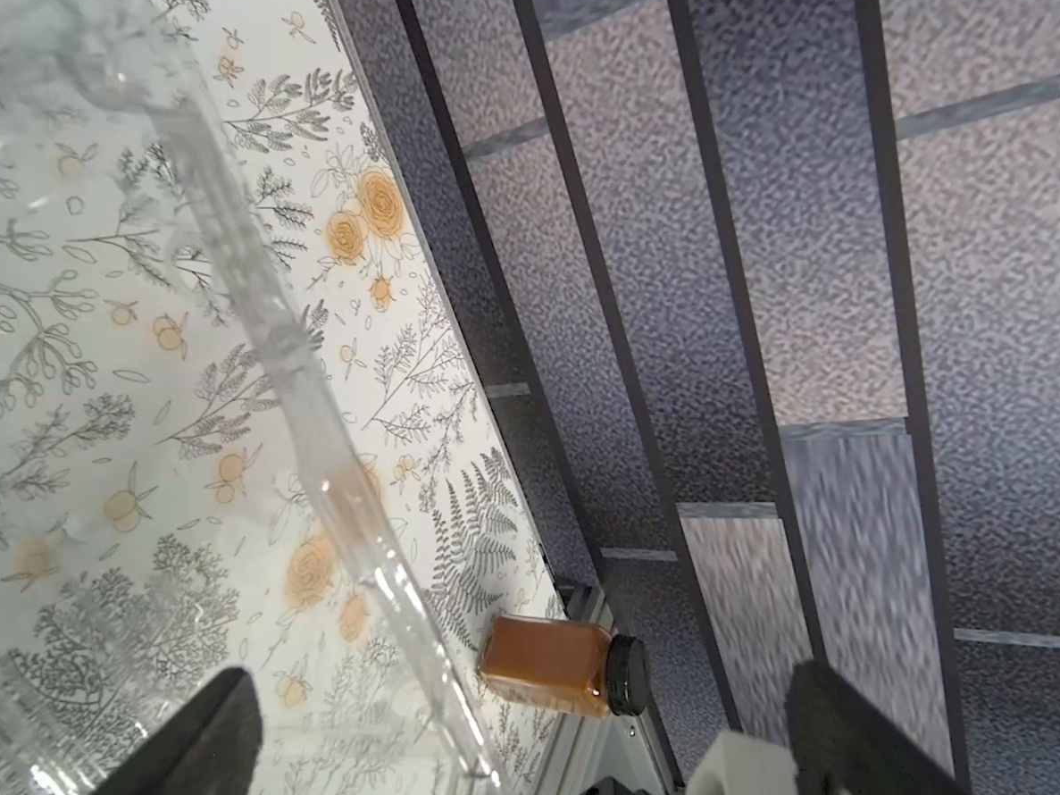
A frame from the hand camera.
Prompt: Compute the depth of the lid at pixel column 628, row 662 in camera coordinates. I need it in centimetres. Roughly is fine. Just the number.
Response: 37

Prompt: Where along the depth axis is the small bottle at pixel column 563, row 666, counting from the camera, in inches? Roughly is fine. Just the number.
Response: 15

